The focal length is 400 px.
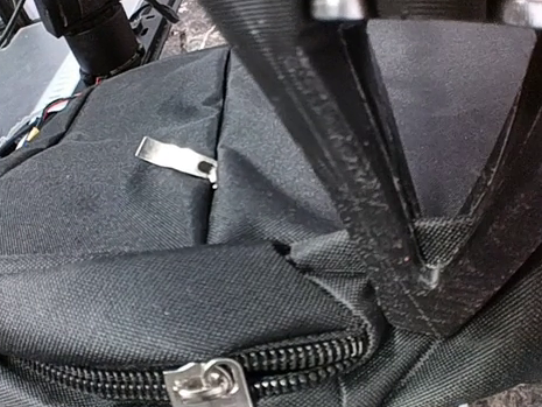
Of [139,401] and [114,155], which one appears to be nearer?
[139,401]

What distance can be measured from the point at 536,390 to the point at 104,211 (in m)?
0.22

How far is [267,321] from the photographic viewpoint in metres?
0.07

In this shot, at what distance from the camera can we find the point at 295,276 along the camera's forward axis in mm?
80

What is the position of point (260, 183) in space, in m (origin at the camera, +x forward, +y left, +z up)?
(0.116, 0.003, 0.006)

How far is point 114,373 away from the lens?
0.231ft

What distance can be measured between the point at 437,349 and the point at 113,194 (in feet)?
0.33

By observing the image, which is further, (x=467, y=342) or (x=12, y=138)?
(x=12, y=138)

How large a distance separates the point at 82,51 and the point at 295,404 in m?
0.35

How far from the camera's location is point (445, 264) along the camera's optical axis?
0.217 ft

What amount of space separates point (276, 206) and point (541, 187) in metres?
0.07

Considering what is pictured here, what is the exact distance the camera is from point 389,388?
0.239ft

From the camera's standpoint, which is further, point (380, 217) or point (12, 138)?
point (12, 138)

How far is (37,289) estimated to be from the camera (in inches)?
2.85

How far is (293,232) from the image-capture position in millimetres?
98

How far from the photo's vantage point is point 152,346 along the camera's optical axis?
0.225ft

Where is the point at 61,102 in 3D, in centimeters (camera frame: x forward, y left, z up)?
(33.8, 19.9, 9.9)

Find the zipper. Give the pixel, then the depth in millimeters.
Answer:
(274, 369), 71 millimeters
